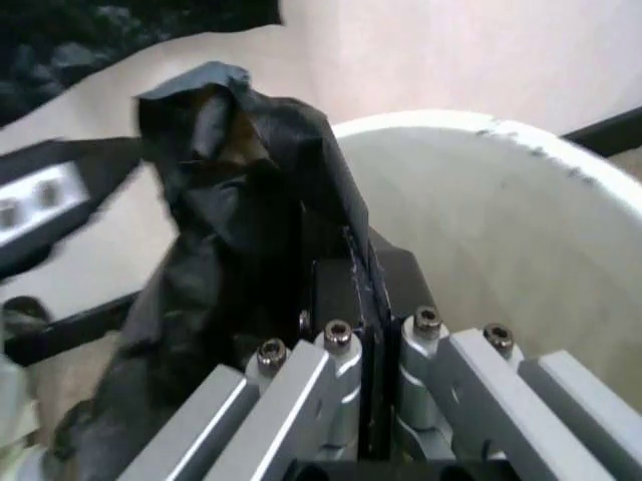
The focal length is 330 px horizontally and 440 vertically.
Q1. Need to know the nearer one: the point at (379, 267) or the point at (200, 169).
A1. Closer: the point at (379, 267)

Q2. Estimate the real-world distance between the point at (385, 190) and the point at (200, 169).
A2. I get 12.6 cm.

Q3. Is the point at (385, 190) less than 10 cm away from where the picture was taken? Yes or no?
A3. No

